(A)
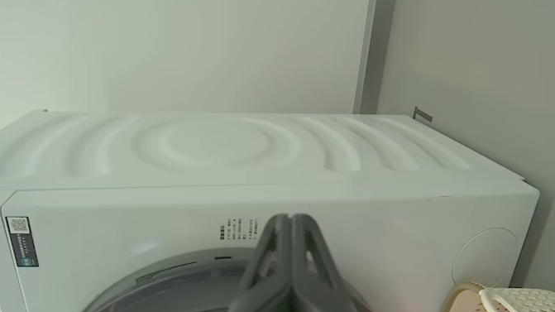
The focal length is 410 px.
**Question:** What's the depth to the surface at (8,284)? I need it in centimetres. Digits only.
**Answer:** 39.0

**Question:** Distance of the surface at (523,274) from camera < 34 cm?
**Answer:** no

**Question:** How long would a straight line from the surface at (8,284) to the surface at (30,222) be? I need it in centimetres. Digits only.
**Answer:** 7.4

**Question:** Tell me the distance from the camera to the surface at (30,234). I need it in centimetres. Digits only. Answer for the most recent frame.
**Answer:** 38.0

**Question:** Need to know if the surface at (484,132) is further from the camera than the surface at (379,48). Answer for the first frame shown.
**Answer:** no

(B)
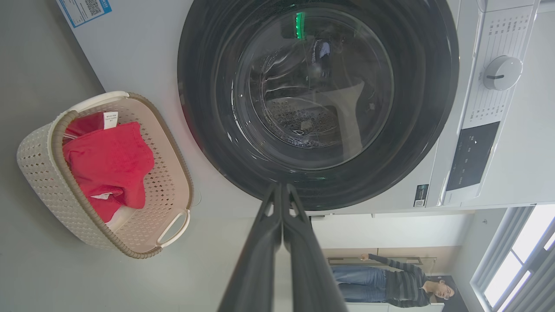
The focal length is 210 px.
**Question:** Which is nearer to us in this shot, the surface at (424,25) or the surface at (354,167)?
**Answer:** surface at (424,25)

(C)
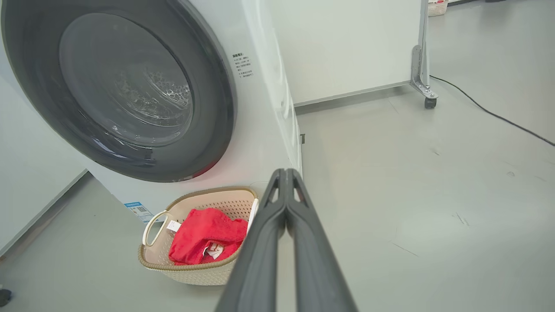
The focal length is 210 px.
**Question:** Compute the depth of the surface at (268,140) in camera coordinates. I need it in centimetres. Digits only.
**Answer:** 49.0

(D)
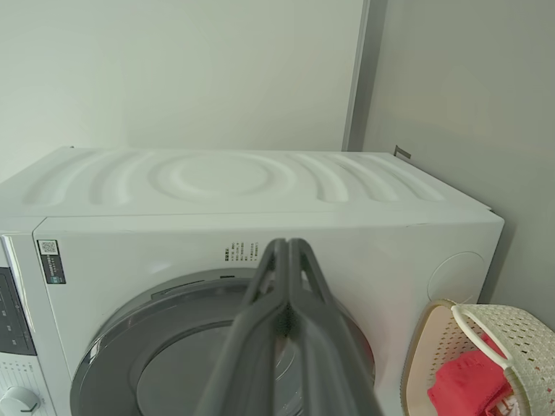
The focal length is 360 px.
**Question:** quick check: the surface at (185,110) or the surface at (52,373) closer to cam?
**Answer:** surface at (52,373)

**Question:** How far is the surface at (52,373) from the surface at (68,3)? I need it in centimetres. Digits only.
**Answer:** 76.6

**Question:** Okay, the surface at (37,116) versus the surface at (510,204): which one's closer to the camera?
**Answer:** surface at (510,204)

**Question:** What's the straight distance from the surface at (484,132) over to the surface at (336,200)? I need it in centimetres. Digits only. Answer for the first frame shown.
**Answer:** 32.3

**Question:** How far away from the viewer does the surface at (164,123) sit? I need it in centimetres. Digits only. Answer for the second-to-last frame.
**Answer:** 48.9

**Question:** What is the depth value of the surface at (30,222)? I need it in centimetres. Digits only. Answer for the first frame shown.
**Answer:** 37.9

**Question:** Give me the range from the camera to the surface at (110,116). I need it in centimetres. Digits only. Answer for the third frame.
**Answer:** 48.6

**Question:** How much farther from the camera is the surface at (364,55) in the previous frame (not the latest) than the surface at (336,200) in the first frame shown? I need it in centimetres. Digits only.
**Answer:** 44.4

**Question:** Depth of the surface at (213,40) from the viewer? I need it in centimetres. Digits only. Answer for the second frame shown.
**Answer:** 30.8

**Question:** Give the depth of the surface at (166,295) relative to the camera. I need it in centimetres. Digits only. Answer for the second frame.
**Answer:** 60.9

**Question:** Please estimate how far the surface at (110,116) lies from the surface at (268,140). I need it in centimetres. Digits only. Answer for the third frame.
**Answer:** 37.0

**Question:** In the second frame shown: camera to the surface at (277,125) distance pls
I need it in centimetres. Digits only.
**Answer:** 42.5

